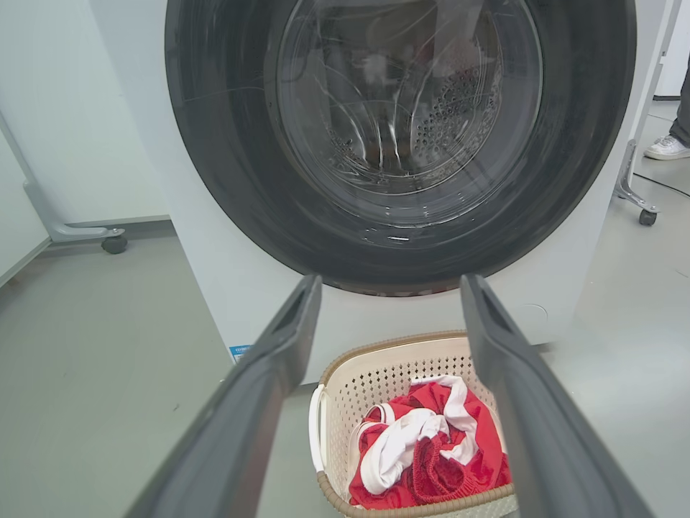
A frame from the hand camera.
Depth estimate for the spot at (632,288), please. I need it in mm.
787 millimetres
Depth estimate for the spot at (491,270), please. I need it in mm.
475 millimetres
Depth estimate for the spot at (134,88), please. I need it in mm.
381 millimetres
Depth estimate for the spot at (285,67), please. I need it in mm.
383 millimetres
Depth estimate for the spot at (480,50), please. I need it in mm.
393 millimetres
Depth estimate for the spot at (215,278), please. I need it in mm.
506 millimetres
